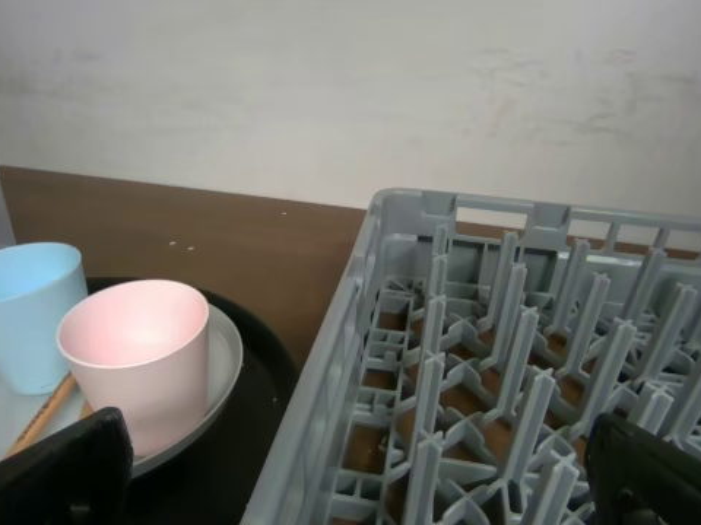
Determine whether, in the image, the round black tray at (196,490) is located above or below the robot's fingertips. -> Below
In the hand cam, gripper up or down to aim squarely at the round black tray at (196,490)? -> down
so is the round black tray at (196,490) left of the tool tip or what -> Yes
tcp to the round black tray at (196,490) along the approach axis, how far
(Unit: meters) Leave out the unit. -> 0.117
